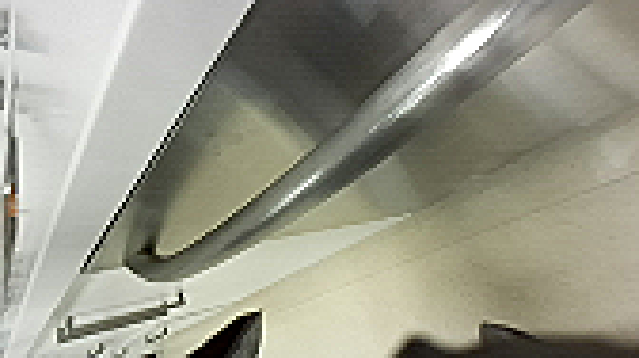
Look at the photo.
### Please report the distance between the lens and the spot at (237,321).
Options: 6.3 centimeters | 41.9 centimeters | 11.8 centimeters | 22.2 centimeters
11.8 centimeters

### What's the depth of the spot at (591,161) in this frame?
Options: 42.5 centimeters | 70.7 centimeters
70.7 centimeters

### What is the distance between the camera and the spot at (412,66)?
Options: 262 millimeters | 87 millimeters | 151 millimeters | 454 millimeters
151 millimeters

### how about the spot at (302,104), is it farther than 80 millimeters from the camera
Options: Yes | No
Yes

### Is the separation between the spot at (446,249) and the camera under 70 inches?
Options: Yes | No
Yes

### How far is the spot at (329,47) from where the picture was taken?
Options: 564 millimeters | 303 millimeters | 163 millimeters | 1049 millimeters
163 millimeters

